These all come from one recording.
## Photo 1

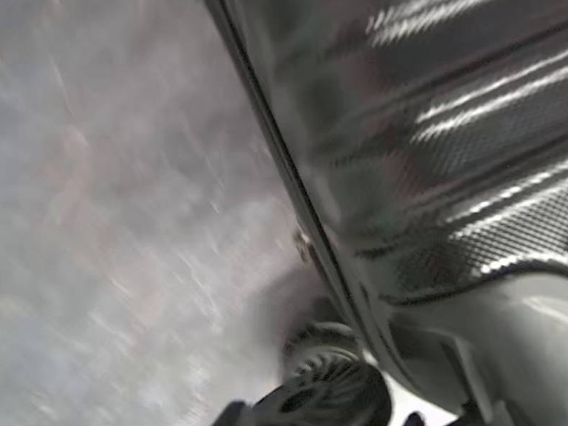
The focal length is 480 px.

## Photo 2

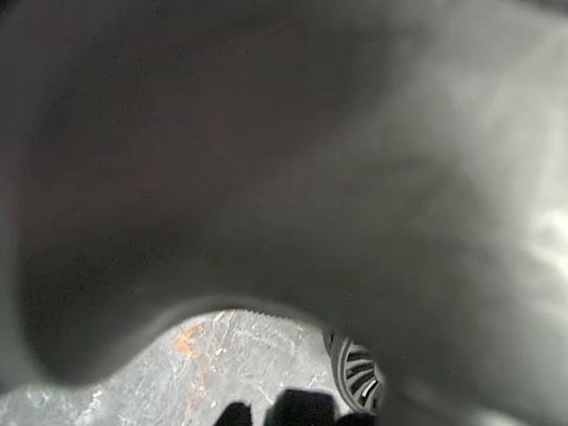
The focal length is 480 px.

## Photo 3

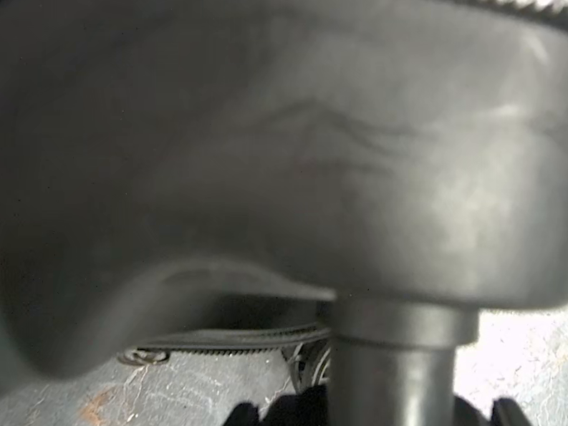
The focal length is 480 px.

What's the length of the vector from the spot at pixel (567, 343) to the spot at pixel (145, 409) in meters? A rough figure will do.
0.22
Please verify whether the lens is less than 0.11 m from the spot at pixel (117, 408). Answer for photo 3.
no
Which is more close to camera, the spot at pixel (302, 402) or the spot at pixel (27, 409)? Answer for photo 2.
spot at pixel (302, 402)
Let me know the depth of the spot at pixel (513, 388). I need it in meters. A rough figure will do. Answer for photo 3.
0.25
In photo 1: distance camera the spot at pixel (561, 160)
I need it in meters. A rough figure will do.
0.10
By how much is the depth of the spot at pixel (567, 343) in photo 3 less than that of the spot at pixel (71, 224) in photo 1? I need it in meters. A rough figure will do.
0.07
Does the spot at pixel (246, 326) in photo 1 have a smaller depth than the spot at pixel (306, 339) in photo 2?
no
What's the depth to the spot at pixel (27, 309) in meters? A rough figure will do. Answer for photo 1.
0.33
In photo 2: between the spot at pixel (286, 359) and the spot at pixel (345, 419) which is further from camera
spot at pixel (286, 359)
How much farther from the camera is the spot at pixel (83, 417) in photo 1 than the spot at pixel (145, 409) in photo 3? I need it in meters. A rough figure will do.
0.07
